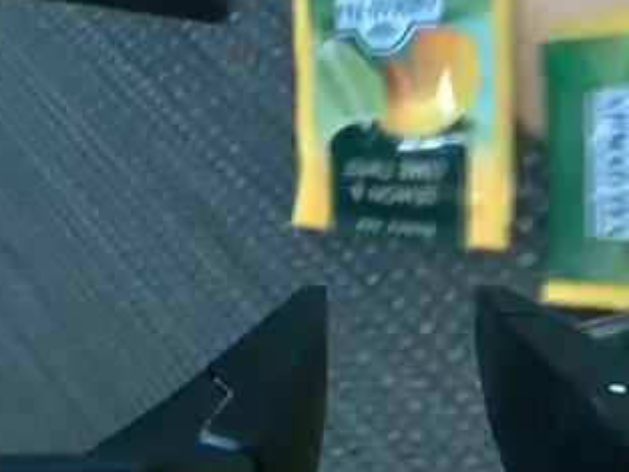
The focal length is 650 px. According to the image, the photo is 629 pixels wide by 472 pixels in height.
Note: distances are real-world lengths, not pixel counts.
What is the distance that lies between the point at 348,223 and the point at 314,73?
43mm

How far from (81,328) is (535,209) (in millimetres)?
221

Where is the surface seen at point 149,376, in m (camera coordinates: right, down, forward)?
(-0.067, 0.057, 0.272)

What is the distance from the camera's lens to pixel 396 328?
186mm

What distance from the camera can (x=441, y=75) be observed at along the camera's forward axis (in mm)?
156

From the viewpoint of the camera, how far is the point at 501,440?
0.308ft

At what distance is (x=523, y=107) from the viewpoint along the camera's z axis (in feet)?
0.489

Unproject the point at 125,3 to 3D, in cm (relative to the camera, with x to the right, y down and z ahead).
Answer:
(-3.8, -4.7, 13.3)

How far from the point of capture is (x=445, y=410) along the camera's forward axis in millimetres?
181

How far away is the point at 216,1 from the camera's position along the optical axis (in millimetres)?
140

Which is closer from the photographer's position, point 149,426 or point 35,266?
point 149,426

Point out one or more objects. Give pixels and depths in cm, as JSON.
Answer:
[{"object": "mat", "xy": [400, 362], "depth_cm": 18.7}]

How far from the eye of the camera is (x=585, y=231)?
5.56 inches

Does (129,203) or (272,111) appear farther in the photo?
(129,203)

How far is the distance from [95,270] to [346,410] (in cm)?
13.6

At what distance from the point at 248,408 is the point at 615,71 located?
0.354 feet

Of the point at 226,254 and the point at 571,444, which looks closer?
the point at 571,444

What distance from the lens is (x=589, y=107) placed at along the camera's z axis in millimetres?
136
